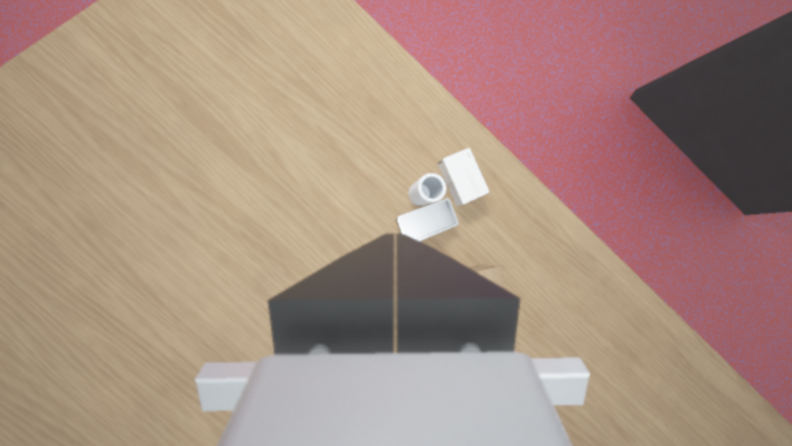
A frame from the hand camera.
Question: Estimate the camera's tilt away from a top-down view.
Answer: 12 deg

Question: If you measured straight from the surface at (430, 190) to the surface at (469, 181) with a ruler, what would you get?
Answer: 4.8 cm

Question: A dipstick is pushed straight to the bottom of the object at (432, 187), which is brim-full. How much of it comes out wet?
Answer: 4.8 cm

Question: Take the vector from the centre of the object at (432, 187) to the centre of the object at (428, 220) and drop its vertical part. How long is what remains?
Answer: 3.4 cm

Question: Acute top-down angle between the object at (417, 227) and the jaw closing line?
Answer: 21 deg

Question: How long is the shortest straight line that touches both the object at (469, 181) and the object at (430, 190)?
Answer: 2.2 cm

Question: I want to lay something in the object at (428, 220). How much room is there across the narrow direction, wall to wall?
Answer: 3.0 cm

